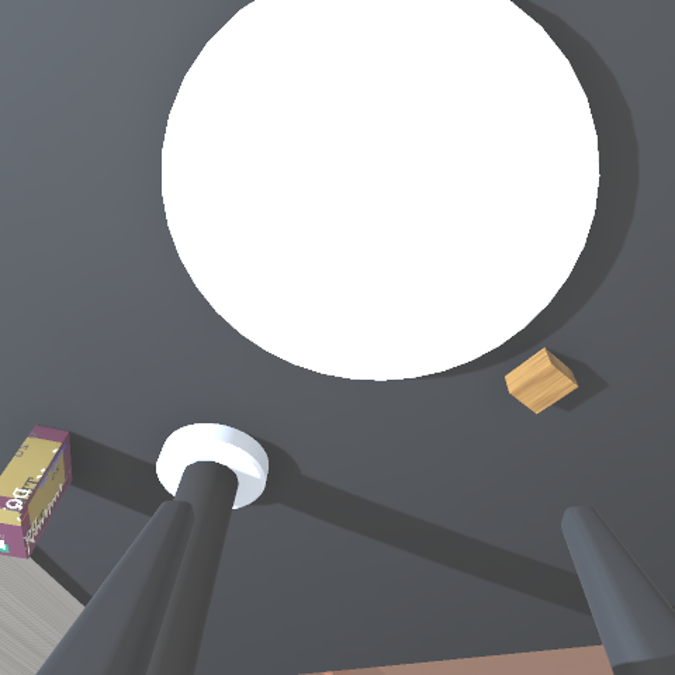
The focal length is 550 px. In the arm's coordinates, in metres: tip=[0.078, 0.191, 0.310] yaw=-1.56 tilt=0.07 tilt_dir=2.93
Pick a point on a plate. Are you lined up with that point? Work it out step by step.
Plate: pixel (380, 179)
Going straight down, the gripper lands at: (377, 184)
Gap right in the picture ~ 0.001 m
Gap up in the picture ~ 0.003 m
Picture right, in the arm's axes = (cos(yaw), sin(yaw)) = (cos(-1.56), sin(-1.56)) = (0.011, -1.000)
Picture up, in the arm's axes = (-sin(yaw), cos(yaw)) = (1.000, 0.011)
Move = gap right * picture right + gap up * picture up = 0.001 * (0.011, -1.000) + 0.003 * (1.000, 0.011) = (0.003, -0.001) m
Target = tip + move = (0.078, 0.191) + (0.003, -0.001) = (0.081, 0.190) m
Distance to move = sqrt(0.003**2 + (-0.001)**2) = 0.003 m
Lined up (within 0.02 m)? 0.003 < 0.02, so yes
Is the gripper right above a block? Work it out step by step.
Block: pixel (540, 381)
Going straight down, the gripper lands at: (377, 184)
Gap right in the picture ~ 0.118 m
Gap up in the picture ~ -0.135 m
Picture right, in the arm's axes = (cos(yaw), sin(yaw)) = (cos(-1.56), sin(-1.56)) = (0.011, -1.000)
Picture up, in the arm's axes = (-sin(yaw), cos(yaw)) = (1.000, 0.011)
Move = gap right * picture right + gap up * picture up = 0.118 * (0.011, -1.000) + (-0.135) * (1.000, 0.011) = (-0.134, -0.119) m
Target = tip + move = (0.078, 0.191) + (-0.134, -0.119) = (-0.056, 0.072) m
Distance to move = sqrt((-0.134)**2 + (-0.119)**2) = 0.179 m
Lined up (within 0.02 m)? 0.179 >= 0.02, so no
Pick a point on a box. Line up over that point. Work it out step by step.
Box: pixel (28, 492)
Going straight down, the gripper lands at: (377, 184)
Gap right in the picture ~ -0.249 m
Gap up in the picture ~ -0.215 m
Picture right, in the arm's axes = (cos(yaw), sin(yaw)) = (cos(-1.56), sin(-1.56)) = (0.011, -1.000)
Picture up, in the arm's axes = (-sin(yaw), cos(yaw)) = (1.000, 0.011)
Move = gap right * picture right + gap up * picture up = -0.249 * (0.011, -1.000) + (-0.215) * (1.000, 0.011) = (-0.218, 0.247) m
Target = tip + move = (0.078, 0.191) + (-0.218, 0.247) = (-0.140, 0.438) m
Distance to move = sqrt((-0.218)**2 + 0.247**2) = 0.329 m
Lined up already (within 0.02 m)? 0.329 >= 0.02, so no
